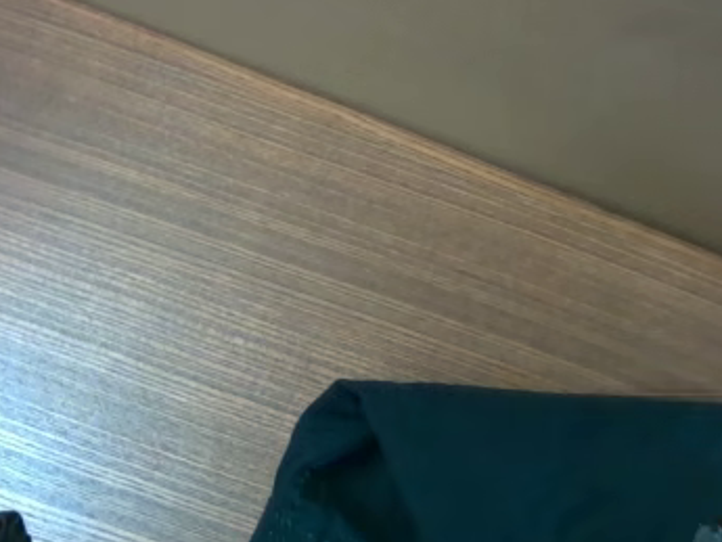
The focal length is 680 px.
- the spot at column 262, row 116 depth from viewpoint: 38 centimeters
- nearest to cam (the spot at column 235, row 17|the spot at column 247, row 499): the spot at column 247, row 499
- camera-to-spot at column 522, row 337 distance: 34 centimeters
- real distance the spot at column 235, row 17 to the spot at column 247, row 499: 25 centimeters
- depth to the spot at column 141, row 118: 37 centimeters
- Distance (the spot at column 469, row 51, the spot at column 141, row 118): 18 centimeters
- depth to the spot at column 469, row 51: 33 centimeters
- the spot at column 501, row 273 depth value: 35 centimeters
